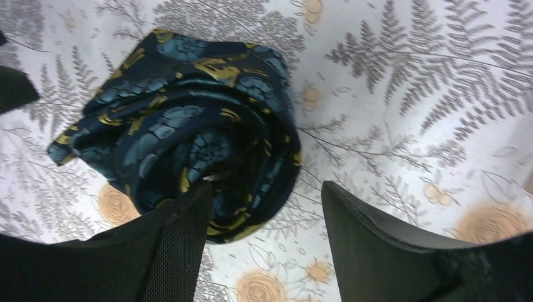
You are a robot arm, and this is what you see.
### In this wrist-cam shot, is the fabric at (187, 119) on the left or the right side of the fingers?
left

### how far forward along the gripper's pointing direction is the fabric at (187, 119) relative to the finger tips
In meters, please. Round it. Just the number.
0.02

